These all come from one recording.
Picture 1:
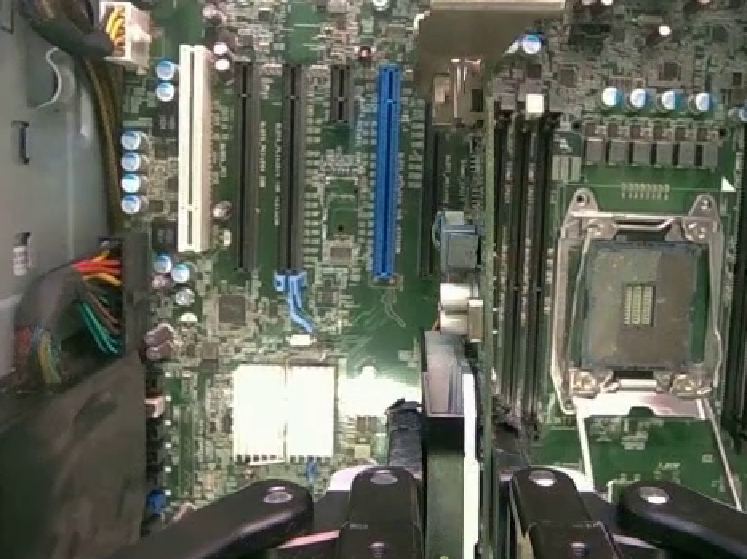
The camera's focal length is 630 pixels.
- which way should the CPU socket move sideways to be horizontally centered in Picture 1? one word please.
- Left
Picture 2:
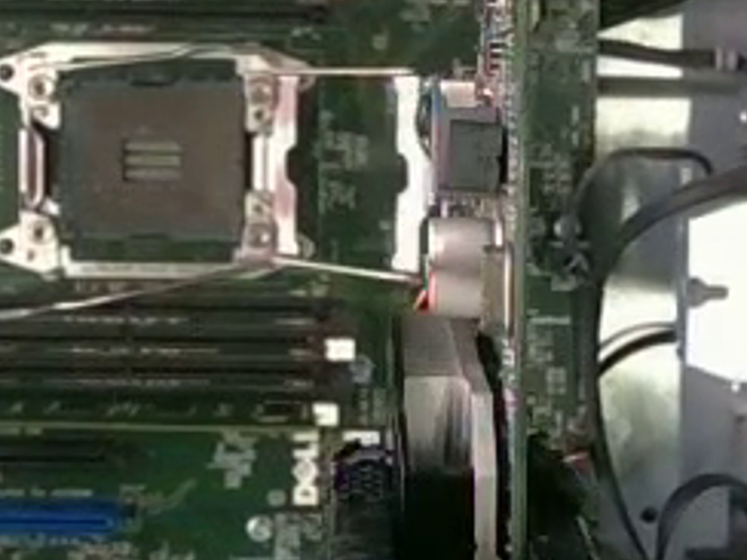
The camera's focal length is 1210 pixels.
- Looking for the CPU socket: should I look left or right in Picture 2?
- Left
